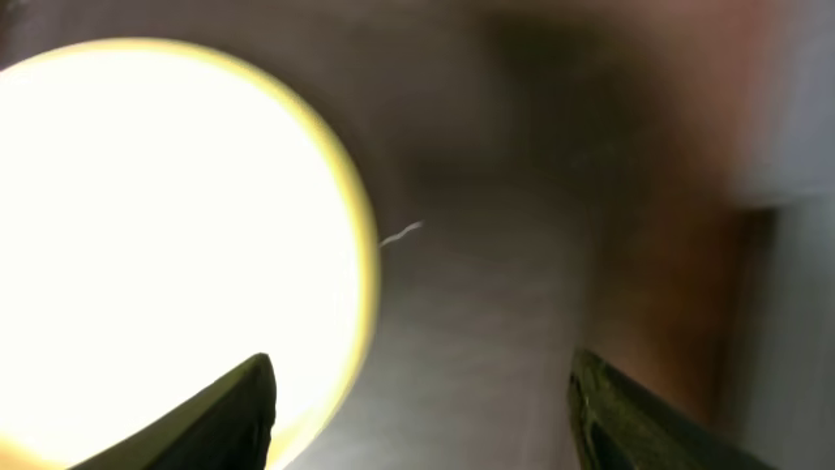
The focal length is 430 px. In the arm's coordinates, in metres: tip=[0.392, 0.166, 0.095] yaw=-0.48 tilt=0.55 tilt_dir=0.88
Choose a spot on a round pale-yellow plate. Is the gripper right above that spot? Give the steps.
Round pale-yellow plate: at (189, 236)
Where the gripper would land: (385, 331)
Error right in the picture ≈ -0.087 m
Error up in the picture ≈ 0.042 m
Picture right, in the arm's axes = (cos(yaw), sin(yaw)) = (cos(-0.48), sin(-0.48)) = (0.887, -0.462)
Picture up, in the arm's axes = (-sin(yaw), cos(yaw)) = (0.462, 0.887)
Move = error right × picture right + error up × picture up = -0.087 × (0.887, -0.462) + 0.042 × (0.462, 0.887) = (-0.058, 0.077) m
New position = tip + move = (0.392, 0.166) + (-0.058, 0.077) = (0.334, 0.243) m
Distance to move = √((-0.058)² + 0.077²) = 0.096 m
Lined up (within 0.02 m)? 0.096 ≥ 0.02, so no
